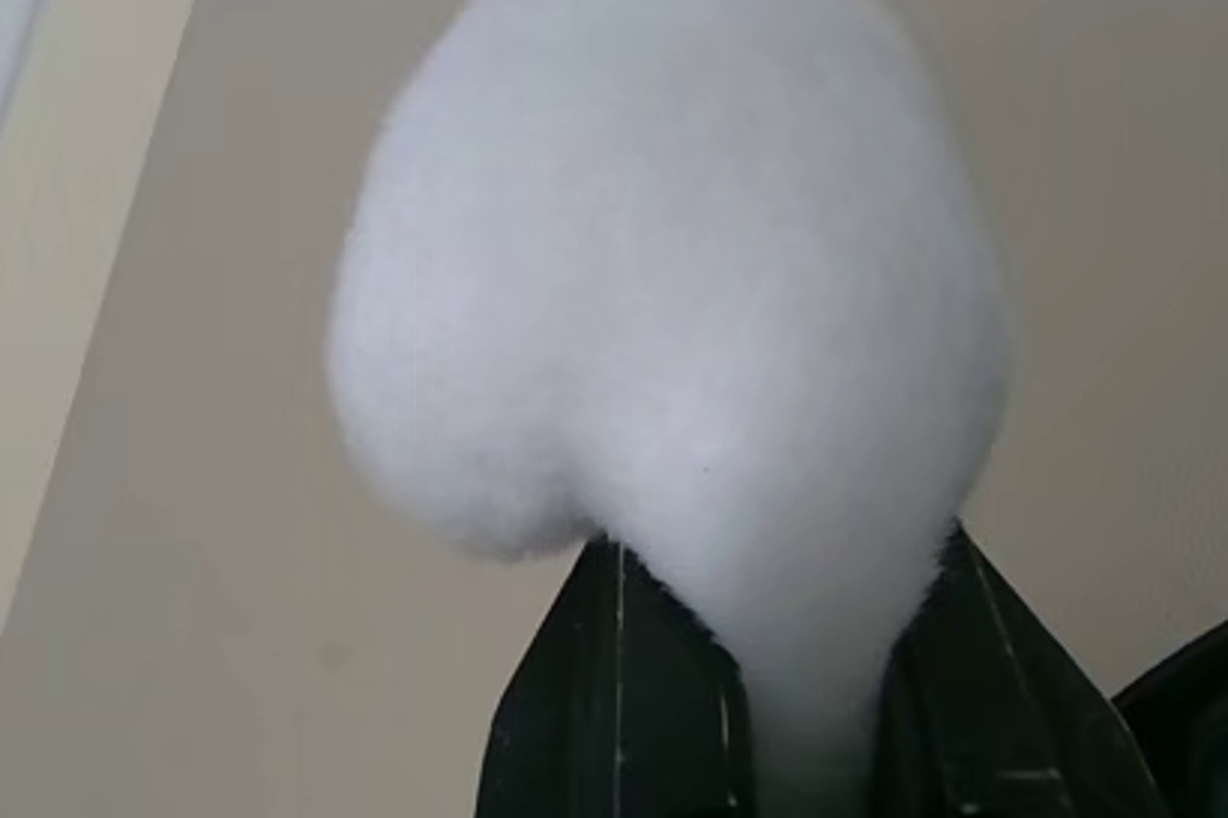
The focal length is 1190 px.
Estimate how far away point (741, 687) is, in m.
0.063
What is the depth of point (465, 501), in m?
0.075
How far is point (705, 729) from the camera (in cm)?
6.2
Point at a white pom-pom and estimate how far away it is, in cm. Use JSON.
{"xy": [672, 283], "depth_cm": 6.7}
